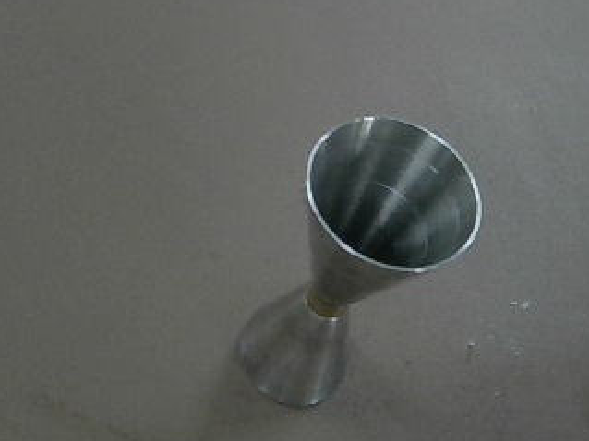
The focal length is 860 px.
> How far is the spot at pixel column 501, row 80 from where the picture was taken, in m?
Around 0.415 m.
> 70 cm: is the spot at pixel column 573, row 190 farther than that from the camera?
No.
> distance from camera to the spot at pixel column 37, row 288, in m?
Around 0.315 m.
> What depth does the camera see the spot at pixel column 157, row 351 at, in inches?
Around 12.3 in.
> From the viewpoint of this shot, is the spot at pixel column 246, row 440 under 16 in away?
Yes.
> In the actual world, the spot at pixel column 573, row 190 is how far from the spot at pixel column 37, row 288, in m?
Around 0.236 m.
